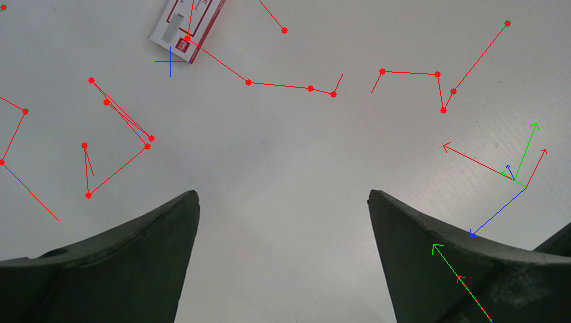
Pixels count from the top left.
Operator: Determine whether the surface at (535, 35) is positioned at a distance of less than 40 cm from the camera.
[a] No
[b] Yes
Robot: [b] Yes
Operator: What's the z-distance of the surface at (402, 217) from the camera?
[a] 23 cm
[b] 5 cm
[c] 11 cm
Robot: [c] 11 cm
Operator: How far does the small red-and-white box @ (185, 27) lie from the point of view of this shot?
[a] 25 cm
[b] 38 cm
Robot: [a] 25 cm
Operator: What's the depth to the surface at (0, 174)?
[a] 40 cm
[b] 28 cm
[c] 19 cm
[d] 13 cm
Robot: [b] 28 cm
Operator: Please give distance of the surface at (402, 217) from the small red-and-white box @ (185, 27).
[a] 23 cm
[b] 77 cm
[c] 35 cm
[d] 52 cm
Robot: [a] 23 cm
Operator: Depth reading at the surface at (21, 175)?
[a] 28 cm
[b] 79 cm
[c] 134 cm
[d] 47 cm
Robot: [a] 28 cm
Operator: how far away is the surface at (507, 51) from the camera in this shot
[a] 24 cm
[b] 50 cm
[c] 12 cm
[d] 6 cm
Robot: [a] 24 cm
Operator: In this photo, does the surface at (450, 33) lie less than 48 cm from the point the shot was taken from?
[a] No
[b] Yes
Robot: [b] Yes
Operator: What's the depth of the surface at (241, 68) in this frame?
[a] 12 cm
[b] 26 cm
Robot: [b] 26 cm
